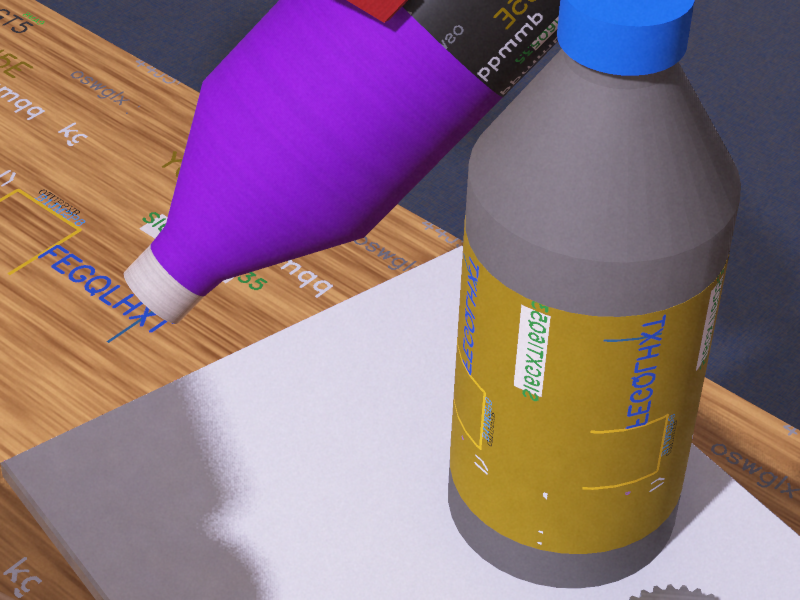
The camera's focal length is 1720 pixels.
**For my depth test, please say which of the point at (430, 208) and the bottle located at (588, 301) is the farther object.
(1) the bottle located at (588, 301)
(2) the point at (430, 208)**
(2) the point at (430, 208)

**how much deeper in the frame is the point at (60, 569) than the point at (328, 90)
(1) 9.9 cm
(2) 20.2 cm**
(2) 20.2 cm

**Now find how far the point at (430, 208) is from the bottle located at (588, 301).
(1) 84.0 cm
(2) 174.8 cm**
(2) 174.8 cm

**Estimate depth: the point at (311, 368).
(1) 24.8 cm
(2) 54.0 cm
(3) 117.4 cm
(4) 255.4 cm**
(2) 54.0 cm

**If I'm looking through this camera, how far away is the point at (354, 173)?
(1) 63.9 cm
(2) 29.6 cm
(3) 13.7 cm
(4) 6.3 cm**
(1) 63.9 cm

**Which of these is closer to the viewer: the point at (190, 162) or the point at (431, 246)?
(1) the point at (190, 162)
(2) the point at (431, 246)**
(1) the point at (190, 162)

